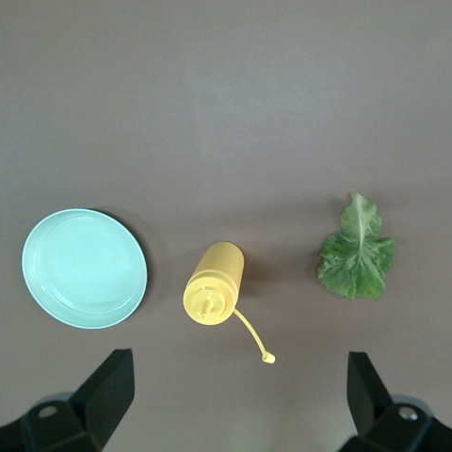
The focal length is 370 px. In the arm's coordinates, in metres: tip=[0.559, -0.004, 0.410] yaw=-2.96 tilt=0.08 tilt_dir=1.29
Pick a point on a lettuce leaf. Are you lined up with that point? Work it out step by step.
Lettuce leaf: at (356, 254)
Spot straight below the gripper: (268, 216)
Gap right in the picture ≈ 0.135 m
Gap up in the picture ≈ -0.057 m
Picture right, in the arm's axes = (cos(yaw), sin(yaw)) = (cos(-2.96), sin(-2.96)) = (-0.984, -0.181)
Picture up, in the arm's axes = (-sin(yaw), cos(yaw)) = (0.181, -0.984)
Move = gap right × picture right + gap up × picture up = 0.135 × (-0.984, -0.181) + (-0.057) × (0.181, -0.984) = (-0.143, 0.032) m
Target = tip + move = (0.559, -0.004) + (-0.143, 0.032) = (0.416, 0.028) m
Distance to move = √((-0.143)² + 0.032²) = 0.147 m
Lined up (within 0.02 m)? 0.147 ≥ 0.02, so no
